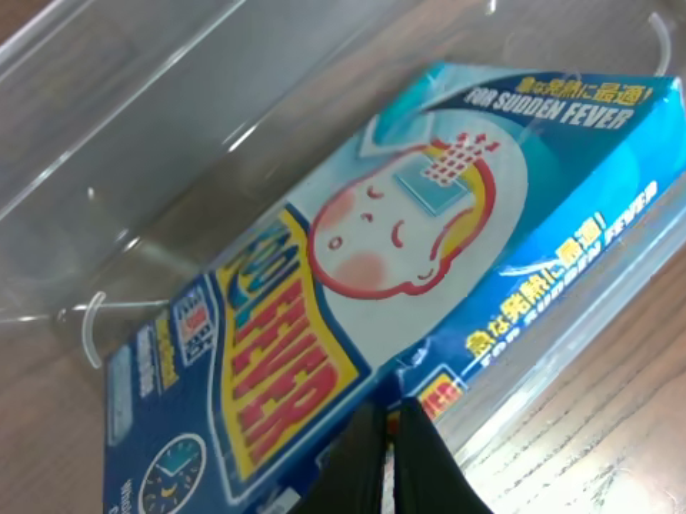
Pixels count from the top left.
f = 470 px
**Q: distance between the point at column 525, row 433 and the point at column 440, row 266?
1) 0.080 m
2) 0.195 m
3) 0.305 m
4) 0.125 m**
4) 0.125 m

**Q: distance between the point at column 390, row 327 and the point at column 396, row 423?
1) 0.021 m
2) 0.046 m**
1) 0.021 m

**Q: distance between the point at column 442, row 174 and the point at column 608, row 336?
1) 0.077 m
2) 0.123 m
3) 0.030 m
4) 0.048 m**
2) 0.123 m

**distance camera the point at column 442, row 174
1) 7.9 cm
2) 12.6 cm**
2) 12.6 cm

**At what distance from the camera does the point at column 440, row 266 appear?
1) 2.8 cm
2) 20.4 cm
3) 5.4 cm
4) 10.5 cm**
4) 10.5 cm

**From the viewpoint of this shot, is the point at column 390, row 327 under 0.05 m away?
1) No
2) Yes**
1) No

